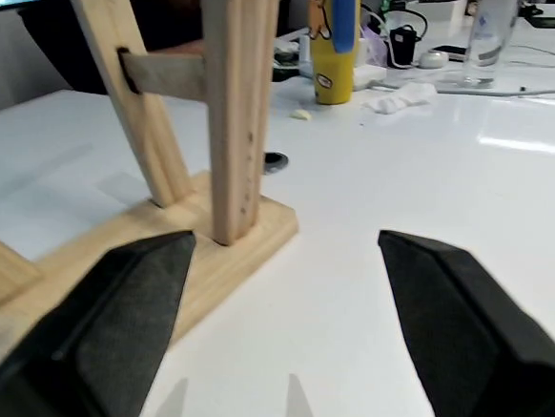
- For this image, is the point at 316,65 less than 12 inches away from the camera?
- no
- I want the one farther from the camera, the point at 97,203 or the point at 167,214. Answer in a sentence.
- The point at 97,203 is further away.
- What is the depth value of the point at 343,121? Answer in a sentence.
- The depth is 18.5 inches.
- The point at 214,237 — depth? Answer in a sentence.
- It's about 8.7 inches away.
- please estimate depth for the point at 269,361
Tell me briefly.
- Close to 6.4 inches.
